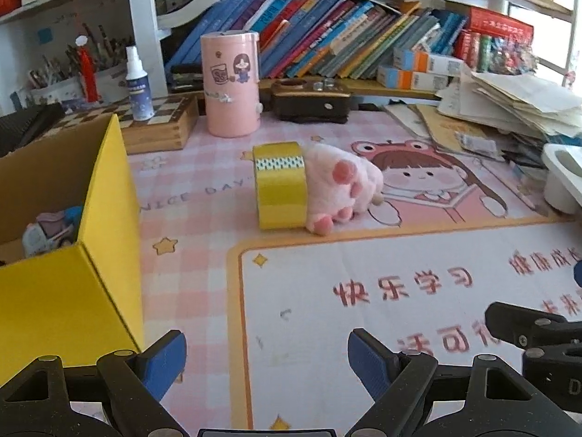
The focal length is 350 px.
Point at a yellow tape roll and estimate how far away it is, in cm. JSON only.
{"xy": [281, 184], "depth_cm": 29.0}
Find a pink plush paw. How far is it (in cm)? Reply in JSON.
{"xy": [345, 172], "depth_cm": 29.2}
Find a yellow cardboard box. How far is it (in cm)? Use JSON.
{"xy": [35, 294], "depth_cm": 16.4}
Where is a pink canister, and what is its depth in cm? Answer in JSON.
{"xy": [231, 84], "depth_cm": 45.7}
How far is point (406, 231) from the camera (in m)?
0.34
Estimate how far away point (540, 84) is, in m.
0.50
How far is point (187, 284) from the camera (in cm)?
29.4
